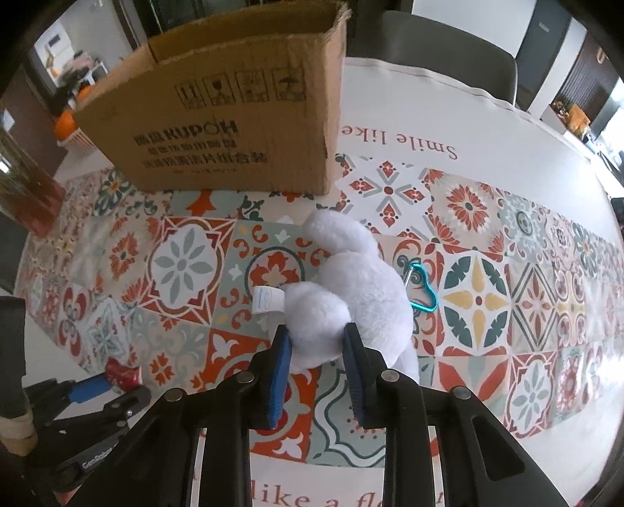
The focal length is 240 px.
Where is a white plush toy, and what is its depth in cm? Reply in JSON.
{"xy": [356, 288], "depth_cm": 12.8}
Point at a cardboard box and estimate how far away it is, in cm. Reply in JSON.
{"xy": [230, 101], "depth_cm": 11.3}
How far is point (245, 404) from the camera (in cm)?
6.7
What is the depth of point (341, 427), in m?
0.154
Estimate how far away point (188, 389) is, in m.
0.165
